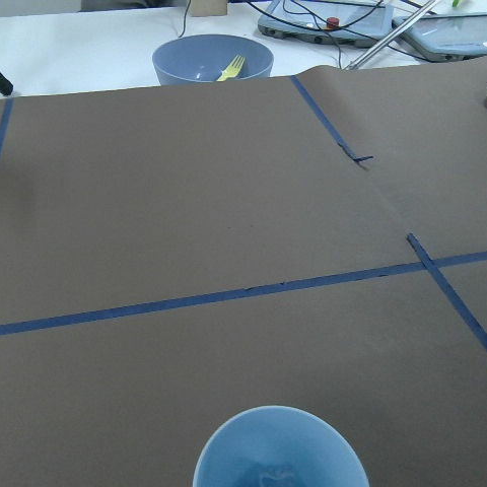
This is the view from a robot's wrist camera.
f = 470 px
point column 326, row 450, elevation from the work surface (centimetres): 6.9
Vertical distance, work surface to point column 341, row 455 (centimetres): 7.5
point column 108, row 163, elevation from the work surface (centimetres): 0.0
